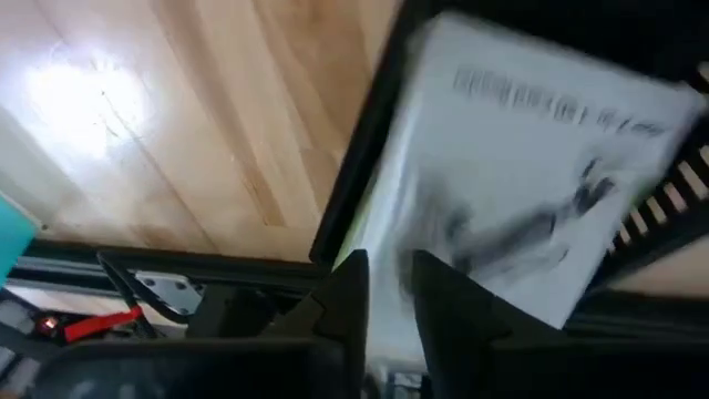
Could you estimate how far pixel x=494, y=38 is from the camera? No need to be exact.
10cm
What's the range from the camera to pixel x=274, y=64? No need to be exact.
16cm
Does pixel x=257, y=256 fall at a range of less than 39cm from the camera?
Yes
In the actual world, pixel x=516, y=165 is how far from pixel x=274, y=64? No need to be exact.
11cm
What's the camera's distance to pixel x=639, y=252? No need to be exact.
18cm
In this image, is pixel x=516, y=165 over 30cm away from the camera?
No
